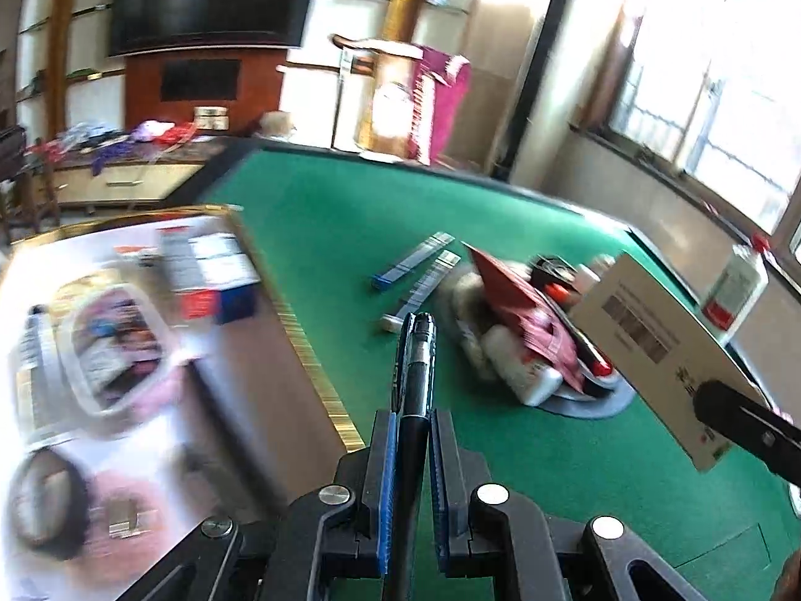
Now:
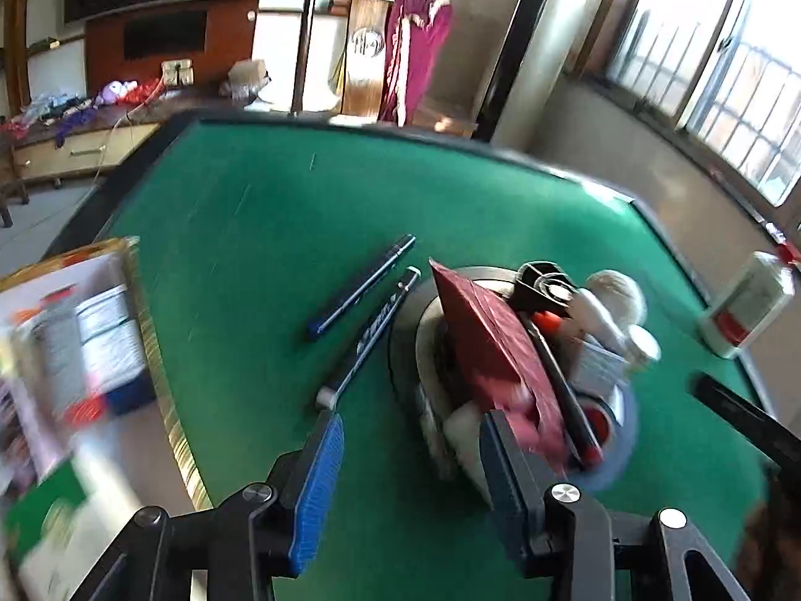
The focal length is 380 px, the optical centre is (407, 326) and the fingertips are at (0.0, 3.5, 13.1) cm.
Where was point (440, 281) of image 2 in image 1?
[474, 253]
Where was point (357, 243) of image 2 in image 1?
[403, 238]
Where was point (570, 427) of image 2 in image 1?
[581, 355]
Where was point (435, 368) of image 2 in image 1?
[471, 315]
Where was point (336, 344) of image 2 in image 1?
[394, 295]
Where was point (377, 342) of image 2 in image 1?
[428, 296]
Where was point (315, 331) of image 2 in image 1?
[379, 284]
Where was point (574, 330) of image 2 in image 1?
[578, 298]
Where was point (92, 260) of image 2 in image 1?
[200, 216]
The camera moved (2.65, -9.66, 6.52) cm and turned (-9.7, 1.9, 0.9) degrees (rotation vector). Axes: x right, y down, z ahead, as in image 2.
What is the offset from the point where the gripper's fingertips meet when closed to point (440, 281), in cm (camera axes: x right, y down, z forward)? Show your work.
Match in image 1: (474, 253)
Lens distortion: small
Without the rotation = (474, 253) rotated by (9.7, -1.9, -0.9) degrees = (462, 183)
Shift in y = 183 - 281 = -98 px
Pixels from centre = 183 - 326 = -143 px
Depth = (focal length * move down - pixels from centre * move ahead) / shift = (380 * (-9.66) - (-143) * 6.52) / (-98) = (-3670.8 - (-932.36)) / (-98) = -2738.44 / (-98) = 27.9 cm
Right of the camera = (x - centre x) * depth / focal length = (440 - 407) * 27.9 / 380 = 2.4 cm
Down from the camera = (y - centre y) * depth / focal length = (281 - 326) * 27.9 / 380 = -3.3 cm
Offset = (right, down, depth) - fingertips = (2.4, -3.3, 27.9) - (0.0, 3.5, 13.1) = (2.4, -6.8, 14.8) cm
Between the fingers? no
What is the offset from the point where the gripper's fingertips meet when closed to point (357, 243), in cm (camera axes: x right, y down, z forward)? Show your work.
Match in image 1: (403, 238)
Lens distortion: small
Without the rotation = (403, 238) rotated by (9.7, -1.9, -0.9) degrees = (388, 167)
Shift in y = 167 - 243 = -76 px
Pixels from centre = 167 - 326 = -159 px
Depth = (focal length * move down - pixels from centre * move ahead) / shift = (380 * (-9.66) - (-159) * 6.52) / (-76) = (-3670.8 - (-1036.68)) / (-76) = -2634.12 / (-76) = 34.7 cm
Right of the camera ~ -4.7 cm
Down from the camera ~ -7.8 cm
Offset = (right, down, depth) - fingertips = (-4.7, -7.8, 34.7) - (0.0, 3.5, 13.1) = (-4.7, -11.3, 21.6) cm
Between the fingers? no
